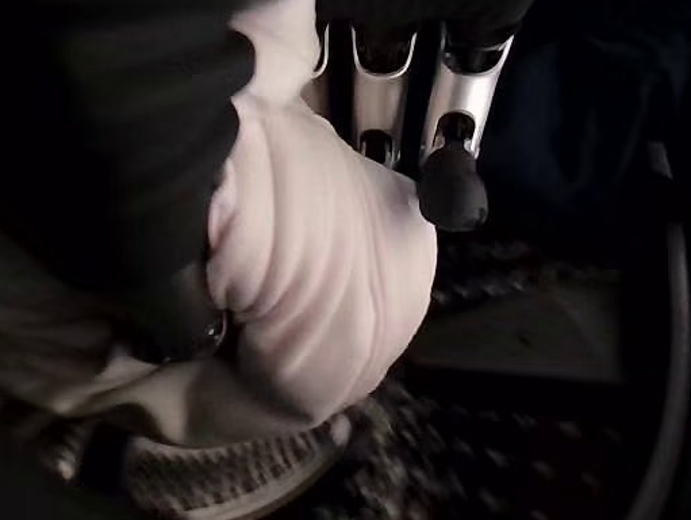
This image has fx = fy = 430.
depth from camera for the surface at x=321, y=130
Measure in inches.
3.5 in

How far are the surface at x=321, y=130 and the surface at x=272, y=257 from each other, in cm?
3.0 cm

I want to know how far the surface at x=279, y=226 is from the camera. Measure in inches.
3.1 in

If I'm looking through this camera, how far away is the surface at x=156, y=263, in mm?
66 mm

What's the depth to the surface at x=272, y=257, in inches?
3.1 in

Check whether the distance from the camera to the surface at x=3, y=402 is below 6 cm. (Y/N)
N

